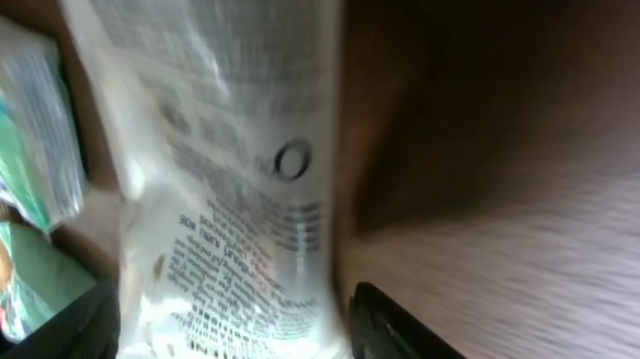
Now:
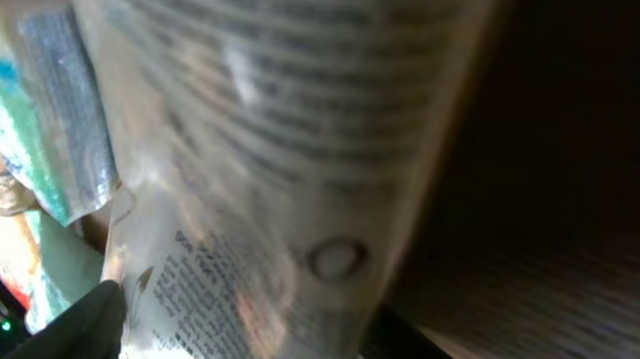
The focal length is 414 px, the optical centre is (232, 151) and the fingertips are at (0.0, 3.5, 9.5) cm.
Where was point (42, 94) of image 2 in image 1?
[24, 121]
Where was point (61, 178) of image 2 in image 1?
[40, 189]
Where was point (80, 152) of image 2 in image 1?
[56, 167]
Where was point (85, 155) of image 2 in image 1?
[61, 168]
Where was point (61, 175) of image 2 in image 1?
[40, 187]
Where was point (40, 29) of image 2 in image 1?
[22, 66]
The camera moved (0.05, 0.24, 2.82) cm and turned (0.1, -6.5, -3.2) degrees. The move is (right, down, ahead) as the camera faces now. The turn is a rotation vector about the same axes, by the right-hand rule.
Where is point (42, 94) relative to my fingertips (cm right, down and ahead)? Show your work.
Same point in image 1: (24, 121)
Lens distortion: small
Corrected for the turn = (24, 121) rotated by (-0.1, 6.5, 3.2) degrees = (82, 113)
Disparity in x = 82 - 42 = 40 px
Pixels from centre = 82 - 232 = -150 px
Depth = (focal length × move right - pixels from centre × move ahead) / disparity = (414 × 0.05 - (-150) × 2.82) / 40 = (20.7 - (-423)) / 40 = 443.7 / 40 = 11.1 cm
Right of the camera = (x - centre x) × depth / focal length = (42 - 232) × 11.1 / 414 = -5.1 cm
Down from the camera = (y - centre y) × depth / focal length = (94 - 151) × 11.1 / 414 = -1.5 cm
Offset = (right, down, depth) - fingertips = (-5.1, -1.5, 11.1) - (0.0, 3.5, 9.5) = (-5.1, -5.0, 1.6) cm
Between the fingers? no
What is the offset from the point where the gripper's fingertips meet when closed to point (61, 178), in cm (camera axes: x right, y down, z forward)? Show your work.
Same point in image 1: (40, 189)
Lens distortion: small
Corrected for the turn = (40, 189) rotated by (-0.1, 6.5, 3.2) degrees = (93, 179)
Disparity in x = 93 - 61 = 32 px
Pixels from centre = 93 - 232 = -139 px
Depth = (focal length × move right - pixels from centre × move ahead) / disparity = (414 × 0.05 - (-139) × 2.82) / 32 = (20.7 - (-391.98)) / 32 = 412.68 / 32 = 12.9 cm
Right of the camera = (x - centre x) × depth / focal length = (61 - 232) × 12.9 / 414 = -5.3 cm
Down from the camera = (y - centre y) × depth / focal length = (178 - 151) × 12.9 / 414 = 0.8 cm
Offset = (right, down, depth) - fingertips = (-5.3, 0.8, 12.9) - (0.0, 3.5, 9.5) = (-5.3, -2.7, 3.4) cm
Between the fingers? no
